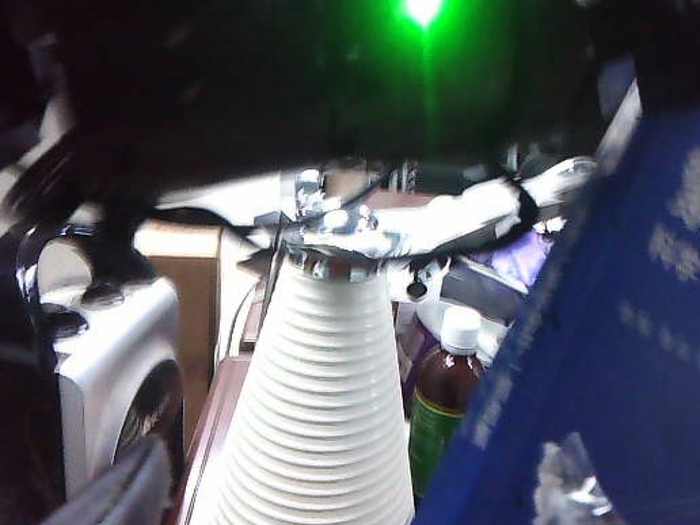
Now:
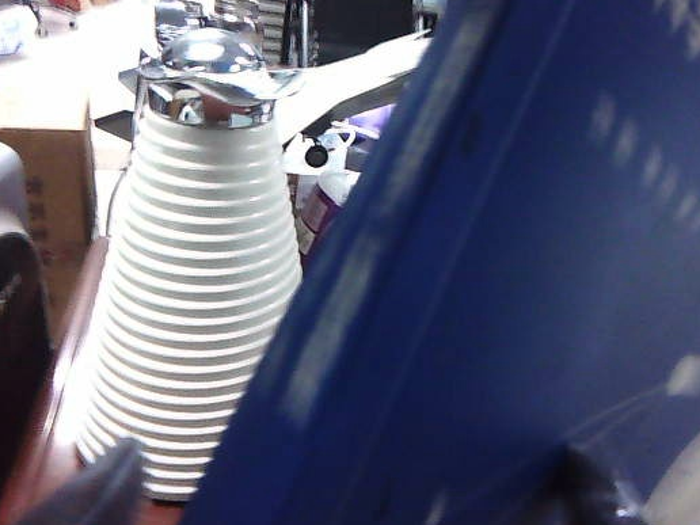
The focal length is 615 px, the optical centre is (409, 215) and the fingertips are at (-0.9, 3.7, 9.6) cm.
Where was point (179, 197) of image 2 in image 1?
[307, 338]
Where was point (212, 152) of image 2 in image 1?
[335, 302]
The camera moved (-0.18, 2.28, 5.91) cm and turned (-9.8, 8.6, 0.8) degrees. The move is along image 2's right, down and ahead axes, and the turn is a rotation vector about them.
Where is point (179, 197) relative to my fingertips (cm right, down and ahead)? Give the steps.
Same point in image 1: (307, 338)
Lens distortion: small
Corrected for the turn = (307, 338) rotated by (9.8, -8.6, -0.8) degrees = (213, 236)
Parallax in y = 236 - 197 = 39 px
Pixels from centre = 236 - 215 = 21 px
Depth = (focal length × move down - pixels from centre × move ahead) / parallax = (615 × 2.28 - 21 × 5.91) / 39 = (1402.2 - 124.11) / 39 = 1278.09 / 39 = 32.8 cm
Right of the camera = (x - centre x) × depth / focal length = (179 - 409) × 32.8 / 615 = -12.3 cm
Down from the camera = (y - centre y) × depth / focal length = (197 - 215) × 32.8 / 615 = -1.0 cm
Offset = (right, down, depth) - fingertips = (-12.3, -1.0, 32.8) - (-0.9, 3.7, 9.6) = (-11.4, -4.7, 23.2) cm
Between the fingers? no
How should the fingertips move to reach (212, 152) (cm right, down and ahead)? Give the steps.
Same point in image 1: (335, 302)
Lens distortion: small
Corrected for the turn = (335, 302) rotated by (9.8, -8.6, -0.8) degrees = (240, 199)
Parallax in y = 199 - 152 = 47 px
Pixels from centre = 199 - 215 = -16 px
Depth = (focal length × move down - pixels from centre × move ahead) / parallax = (615 × 2.28 - (-16) × 5.91) / 47 = (1402.2 - (-94.56)) / 47 = 1496.76 / 47 = 31.8 cm
Right of the camera = (x - centre x) × depth / focal length = (212 - 409) × 31.8 / 615 = -10.2 cm
Down from the camera = (y - centre y) × depth / focal length = (152 - 215) × 31.8 / 615 = -3.3 cm
Offset = (right, down, depth) - fingertips = (-10.2, -3.3, 31.8) - (-0.9, 3.7, 9.6) = (-9.3, -7.0, 22.2) cm
Between the fingers? no
